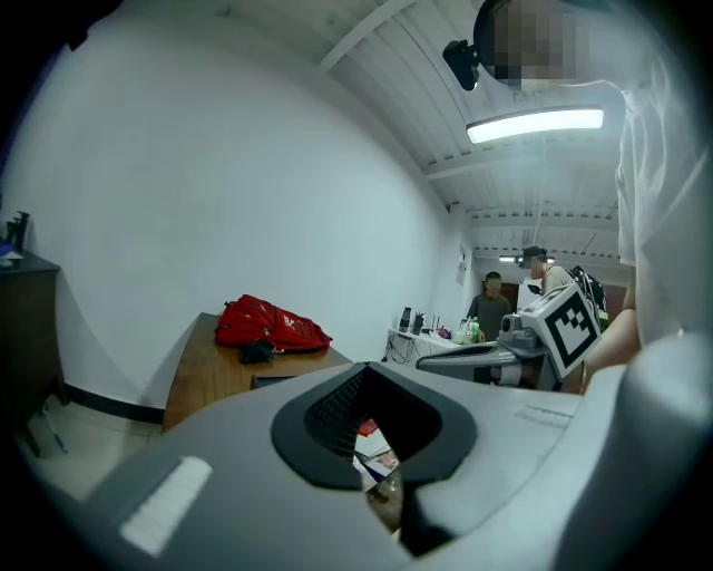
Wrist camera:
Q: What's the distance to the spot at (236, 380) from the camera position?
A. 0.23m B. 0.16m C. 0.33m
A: C
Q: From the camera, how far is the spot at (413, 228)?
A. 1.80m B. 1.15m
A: A
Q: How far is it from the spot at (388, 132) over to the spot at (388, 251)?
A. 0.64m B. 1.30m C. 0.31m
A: B
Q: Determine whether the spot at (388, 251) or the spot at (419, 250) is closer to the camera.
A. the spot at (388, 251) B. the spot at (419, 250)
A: A
